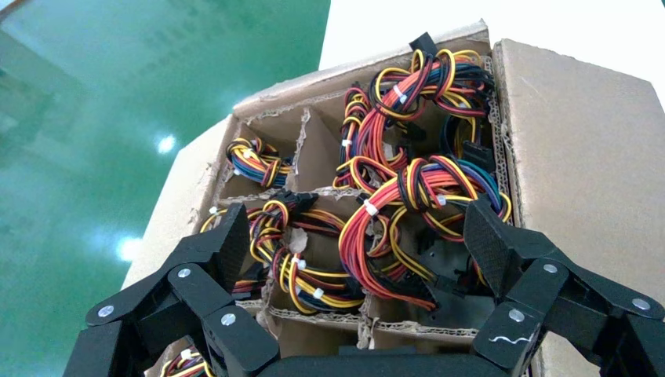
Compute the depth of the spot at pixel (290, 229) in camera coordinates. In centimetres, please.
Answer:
28.3 cm
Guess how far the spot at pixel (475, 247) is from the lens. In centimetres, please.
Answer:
14.6 cm
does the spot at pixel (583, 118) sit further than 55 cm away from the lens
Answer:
no
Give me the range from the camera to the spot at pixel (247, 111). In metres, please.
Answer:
0.357 m
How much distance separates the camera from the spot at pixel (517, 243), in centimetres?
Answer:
11.9 cm
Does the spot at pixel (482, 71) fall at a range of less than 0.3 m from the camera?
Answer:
yes
